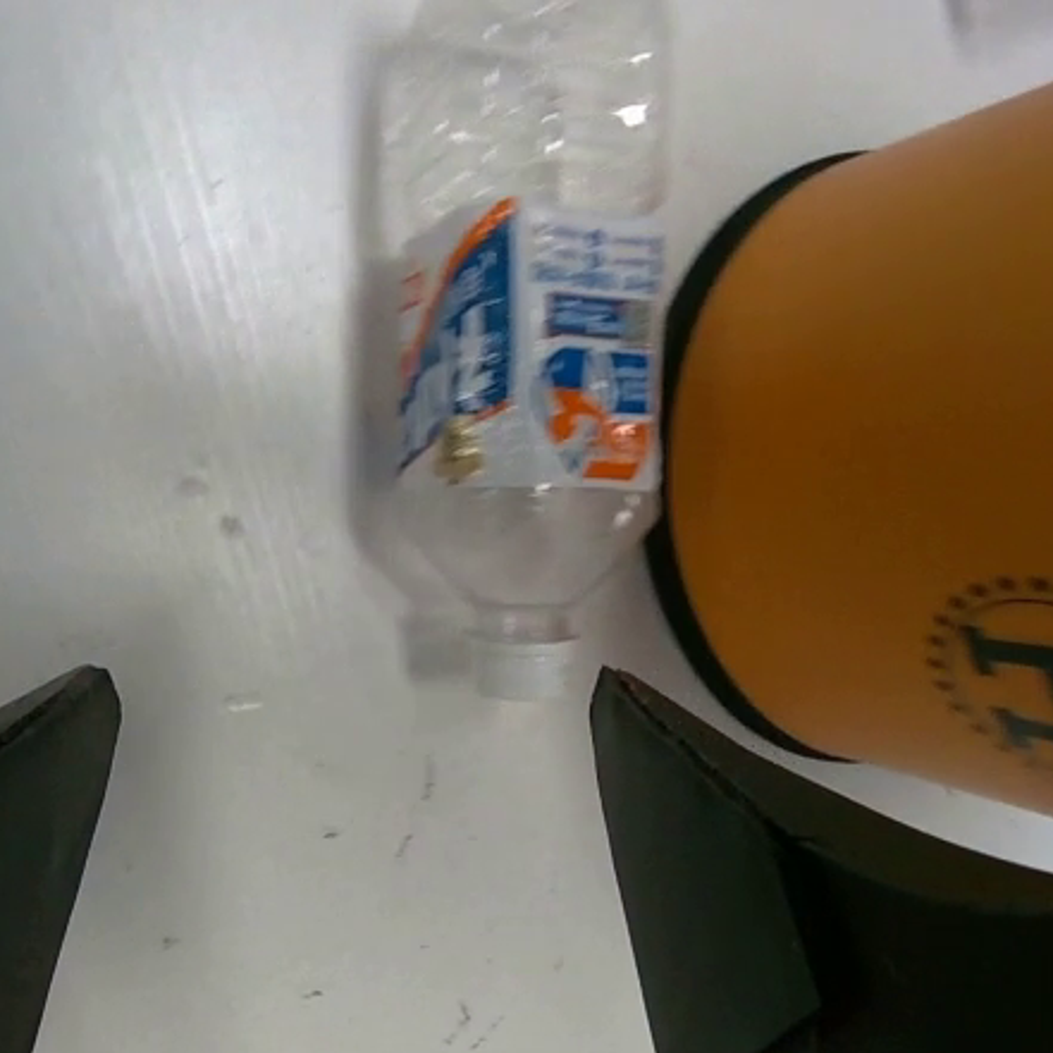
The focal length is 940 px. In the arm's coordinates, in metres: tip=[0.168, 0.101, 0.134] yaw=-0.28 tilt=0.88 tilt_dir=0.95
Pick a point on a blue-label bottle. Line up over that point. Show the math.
Blue-label bottle: at (528, 356)
Where the gripper would land: (203, 613)
Offset right in the picture ≈ 0.069 m
Offset up in the picture ≈ 0.068 m
Picture right, in the arm's axes = (cos(yaw), sin(yaw)) = (cos(-0.28), sin(-0.28)) = (0.961, -0.276)
Picture up, in the arm's axes = (-sin(yaw), cos(yaw)) = (0.276, 0.961)
Move = offset right × picture right + offset up × picture up = 0.069 × (0.961, -0.276) + 0.068 × (0.276, 0.961) = (0.085, 0.046) m
Target = tip + move = (0.168, 0.101) + (0.085, 0.046) = (0.253, 0.147) m
Distance to move = √(0.085² + 0.046²) = 0.097 m
Lined up before the move (within 0.02 m)? 0.097 ≥ 0.02, so no
